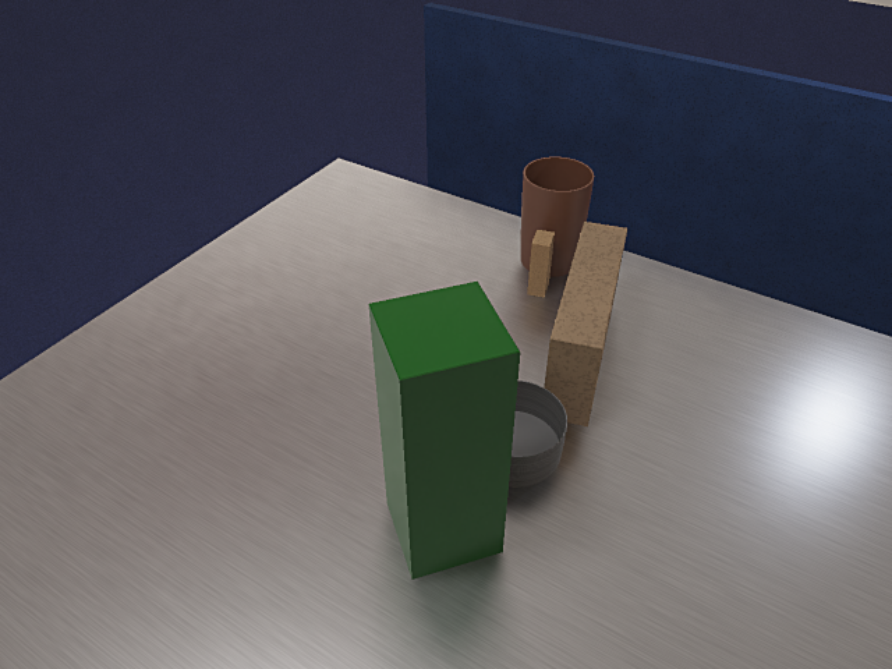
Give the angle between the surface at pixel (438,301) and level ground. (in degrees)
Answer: 0 degrees.
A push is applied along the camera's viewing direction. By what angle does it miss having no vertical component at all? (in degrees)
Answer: 41 degrees.
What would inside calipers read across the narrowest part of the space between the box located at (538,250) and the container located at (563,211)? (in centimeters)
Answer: 1.0 cm.
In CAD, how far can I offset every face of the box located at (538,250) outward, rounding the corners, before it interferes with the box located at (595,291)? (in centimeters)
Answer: 3.5 cm.
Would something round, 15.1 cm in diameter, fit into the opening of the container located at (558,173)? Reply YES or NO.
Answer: NO.
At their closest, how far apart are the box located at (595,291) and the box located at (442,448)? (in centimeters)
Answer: 11.4 cm.
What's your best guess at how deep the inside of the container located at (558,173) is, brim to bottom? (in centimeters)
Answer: 12.9 cm.
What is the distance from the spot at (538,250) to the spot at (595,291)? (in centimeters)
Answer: 14.8 cm.
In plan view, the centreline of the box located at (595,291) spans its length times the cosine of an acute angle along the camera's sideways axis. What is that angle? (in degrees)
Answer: 73 degrees.
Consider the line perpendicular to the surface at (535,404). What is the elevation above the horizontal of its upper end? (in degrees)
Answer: 2 degrees.
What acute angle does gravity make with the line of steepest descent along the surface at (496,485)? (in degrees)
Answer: 0 degrees.
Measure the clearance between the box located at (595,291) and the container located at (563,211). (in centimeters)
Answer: 4.0 cm.
